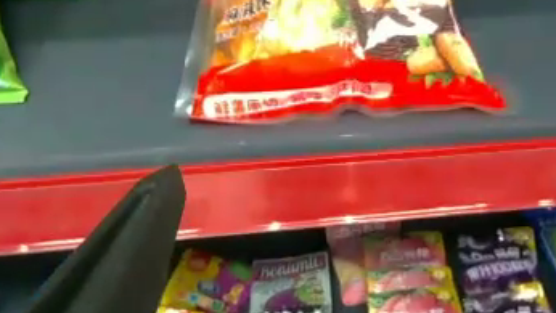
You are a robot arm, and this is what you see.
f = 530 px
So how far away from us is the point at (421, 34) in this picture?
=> The camera is separated from the point at (421, 34) by 0.29 m.
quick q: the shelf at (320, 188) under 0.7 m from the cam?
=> Yes.
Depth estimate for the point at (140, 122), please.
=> The depth of the point at (140, 122) is 0.32 m.
